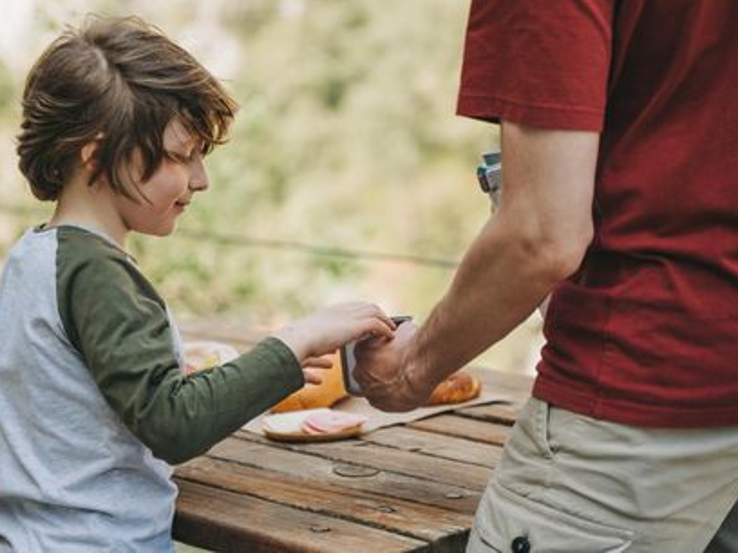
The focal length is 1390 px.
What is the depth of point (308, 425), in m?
2.096
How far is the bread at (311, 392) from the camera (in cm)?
224.4
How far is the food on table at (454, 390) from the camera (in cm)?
233.6
